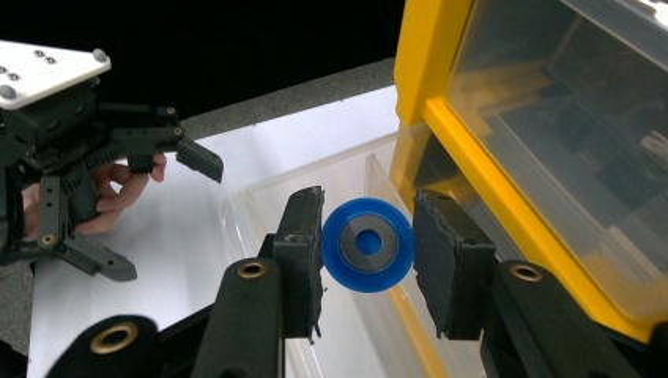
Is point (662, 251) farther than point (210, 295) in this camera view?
No

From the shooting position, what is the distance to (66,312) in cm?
32.0

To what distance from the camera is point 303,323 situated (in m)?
0.075

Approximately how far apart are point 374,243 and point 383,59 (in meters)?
1.148

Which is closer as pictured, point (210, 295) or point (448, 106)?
point (448, 106)

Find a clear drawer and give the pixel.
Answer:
(331, 331)

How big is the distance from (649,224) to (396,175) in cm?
11.9

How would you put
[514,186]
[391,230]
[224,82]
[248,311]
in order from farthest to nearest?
[224,82]
[514,186]
[391,230]
[248,311]

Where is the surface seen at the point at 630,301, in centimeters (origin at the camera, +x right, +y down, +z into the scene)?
(9.1, 3.5, 10.4)

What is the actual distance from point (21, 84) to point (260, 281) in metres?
0.216

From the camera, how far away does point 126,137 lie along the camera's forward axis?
251 mm

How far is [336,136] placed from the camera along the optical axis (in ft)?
1.434

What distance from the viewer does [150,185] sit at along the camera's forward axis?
399 millimetres

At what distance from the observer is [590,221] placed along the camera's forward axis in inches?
4.32

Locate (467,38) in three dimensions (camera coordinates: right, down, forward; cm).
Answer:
(5.4, -6.1, 13.8)

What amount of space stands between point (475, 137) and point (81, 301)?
37.5cm

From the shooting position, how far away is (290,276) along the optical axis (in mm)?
72

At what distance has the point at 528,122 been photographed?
0.401 ft

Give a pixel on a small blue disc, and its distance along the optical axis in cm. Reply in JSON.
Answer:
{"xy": [367, 243], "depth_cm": 8.7}
